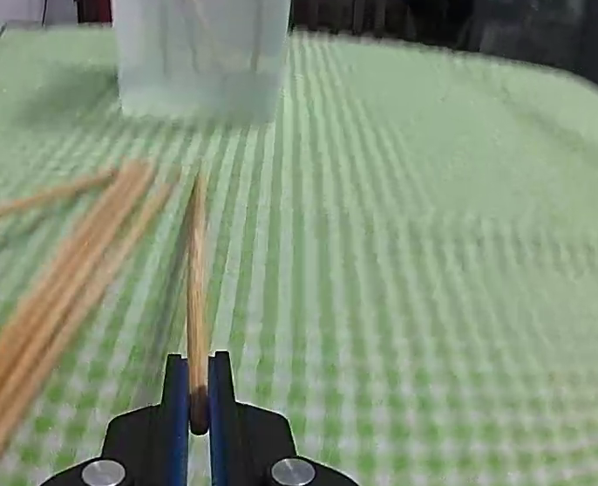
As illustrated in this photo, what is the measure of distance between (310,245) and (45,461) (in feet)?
0.58

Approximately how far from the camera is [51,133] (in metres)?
0.38

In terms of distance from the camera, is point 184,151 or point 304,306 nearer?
point 304,306

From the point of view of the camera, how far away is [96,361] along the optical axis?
20.5 cm

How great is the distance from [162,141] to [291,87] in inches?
6.76

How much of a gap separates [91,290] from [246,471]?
17.8 centimetres

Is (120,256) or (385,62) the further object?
(385,62)

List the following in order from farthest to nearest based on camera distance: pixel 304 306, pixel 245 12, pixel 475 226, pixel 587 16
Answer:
pixel 587 16 > pixel 245 12 > pixel 475 226 > pixel 304 306

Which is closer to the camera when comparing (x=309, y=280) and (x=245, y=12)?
(x=309, y=280)

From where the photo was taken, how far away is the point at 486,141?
451mm

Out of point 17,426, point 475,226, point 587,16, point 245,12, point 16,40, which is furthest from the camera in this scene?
point 587,16

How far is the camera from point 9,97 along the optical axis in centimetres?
43.3

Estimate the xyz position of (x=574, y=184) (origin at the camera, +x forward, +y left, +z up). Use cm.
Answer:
(40.3, -23.1, 4.6)

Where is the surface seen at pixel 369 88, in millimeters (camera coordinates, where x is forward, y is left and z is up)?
(531, -75, 155)

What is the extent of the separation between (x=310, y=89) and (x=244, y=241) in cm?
26.5

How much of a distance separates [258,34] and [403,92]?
0.21 meters

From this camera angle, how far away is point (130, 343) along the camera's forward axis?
217 mm

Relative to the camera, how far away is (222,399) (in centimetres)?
10.5

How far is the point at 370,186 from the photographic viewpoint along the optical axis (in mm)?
356

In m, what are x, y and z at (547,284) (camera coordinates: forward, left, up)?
(0.289, -0.145, -0.024)

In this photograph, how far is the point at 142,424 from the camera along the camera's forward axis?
0.309 feet

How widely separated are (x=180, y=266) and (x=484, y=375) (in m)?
0.15

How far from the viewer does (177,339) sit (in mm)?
223
